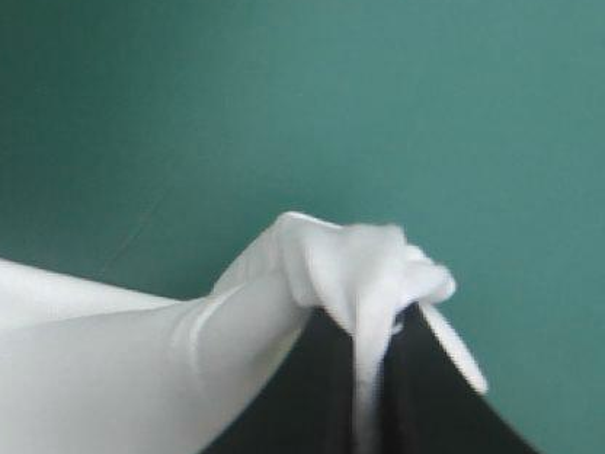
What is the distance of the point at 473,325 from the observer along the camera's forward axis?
8.61 inches

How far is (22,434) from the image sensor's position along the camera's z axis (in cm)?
20.7

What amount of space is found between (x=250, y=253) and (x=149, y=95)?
5.7 centimetres

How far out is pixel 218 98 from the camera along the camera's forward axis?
219 mm

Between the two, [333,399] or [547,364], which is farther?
[547,364]

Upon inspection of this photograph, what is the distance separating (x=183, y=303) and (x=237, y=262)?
19mm

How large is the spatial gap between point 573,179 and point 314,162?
0.082 meters

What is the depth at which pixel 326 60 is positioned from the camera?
0.722 feet

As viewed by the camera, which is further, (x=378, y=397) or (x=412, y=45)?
(x=412, y=45)

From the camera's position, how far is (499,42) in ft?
0.725

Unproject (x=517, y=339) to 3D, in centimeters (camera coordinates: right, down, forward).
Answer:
(6.5, 3.4, 21.9)

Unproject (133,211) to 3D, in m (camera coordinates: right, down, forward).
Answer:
(-0.050, -0.005, 0.218)

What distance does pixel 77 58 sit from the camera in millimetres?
219

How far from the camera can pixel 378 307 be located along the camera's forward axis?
110 millimetres

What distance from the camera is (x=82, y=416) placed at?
7.98 inches

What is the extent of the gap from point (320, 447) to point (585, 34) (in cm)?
18.9

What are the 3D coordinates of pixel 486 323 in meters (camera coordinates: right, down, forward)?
(0.056, 0.029, 0.219)

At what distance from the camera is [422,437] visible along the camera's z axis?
0.079 metres

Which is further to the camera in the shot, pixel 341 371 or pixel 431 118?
pixel 431 118

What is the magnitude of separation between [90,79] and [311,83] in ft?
0.216

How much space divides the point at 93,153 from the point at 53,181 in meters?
0.014
